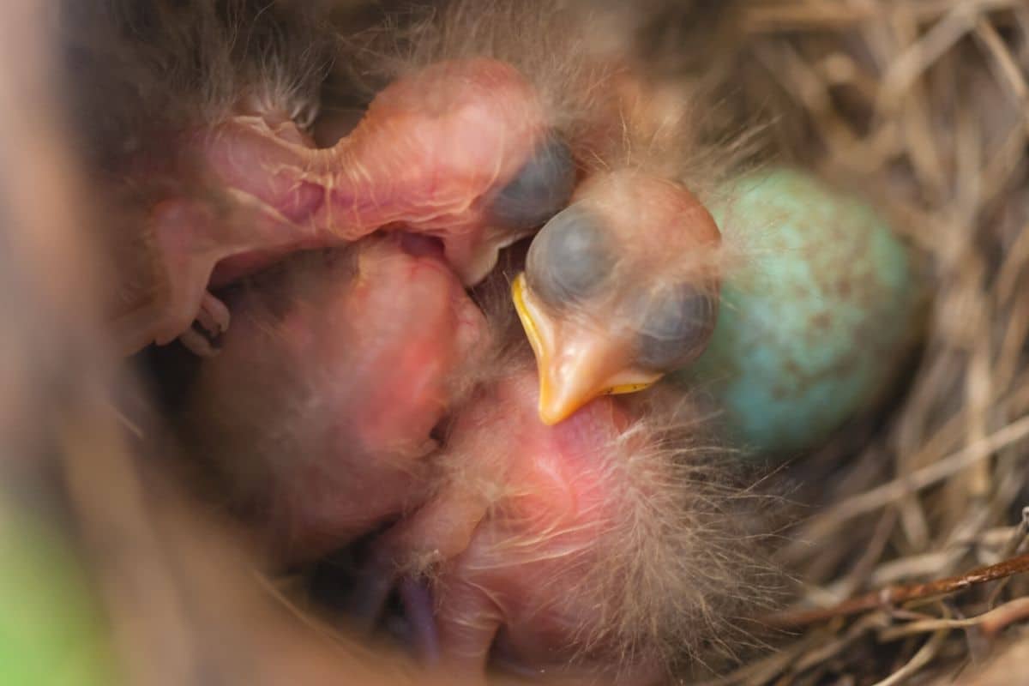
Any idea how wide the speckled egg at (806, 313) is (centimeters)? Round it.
2 cm or so.
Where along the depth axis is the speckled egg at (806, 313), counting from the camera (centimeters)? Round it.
Roughly 12 cm.
